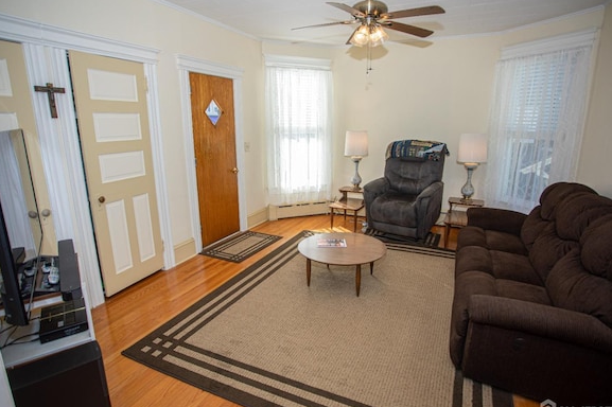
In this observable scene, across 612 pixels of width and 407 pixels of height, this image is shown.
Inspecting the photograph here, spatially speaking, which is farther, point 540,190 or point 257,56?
point 257,56

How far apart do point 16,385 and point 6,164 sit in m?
1.14

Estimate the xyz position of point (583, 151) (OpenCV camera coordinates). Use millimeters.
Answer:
(2899, -547, 3373)

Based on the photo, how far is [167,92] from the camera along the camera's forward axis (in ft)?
11.0

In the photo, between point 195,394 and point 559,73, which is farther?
point 559,73

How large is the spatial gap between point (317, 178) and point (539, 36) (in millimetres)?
3292

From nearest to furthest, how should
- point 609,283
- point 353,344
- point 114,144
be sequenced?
1. point 609,283
2. point 353,344
3. point 114,144

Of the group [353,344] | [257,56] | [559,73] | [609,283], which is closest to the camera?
[609,283]

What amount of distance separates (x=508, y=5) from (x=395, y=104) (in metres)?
1.87

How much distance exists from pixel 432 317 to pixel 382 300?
42 cm

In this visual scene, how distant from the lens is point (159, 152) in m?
3.30

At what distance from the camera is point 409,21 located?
144 inches

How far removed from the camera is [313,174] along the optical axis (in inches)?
206

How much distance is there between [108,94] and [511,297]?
3.37m

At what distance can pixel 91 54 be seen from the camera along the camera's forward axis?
2.62 metres

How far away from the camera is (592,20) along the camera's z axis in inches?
129

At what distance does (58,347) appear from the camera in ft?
5.67

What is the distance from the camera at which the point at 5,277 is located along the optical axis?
1.49 meters

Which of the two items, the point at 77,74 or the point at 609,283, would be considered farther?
the point at 77,74

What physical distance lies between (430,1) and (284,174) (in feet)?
9.42

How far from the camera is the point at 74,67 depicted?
2.51m

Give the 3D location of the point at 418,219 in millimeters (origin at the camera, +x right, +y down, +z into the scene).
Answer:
(1354, 198, 3925)

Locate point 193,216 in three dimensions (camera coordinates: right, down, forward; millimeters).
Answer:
(-1295, 153, 3827)
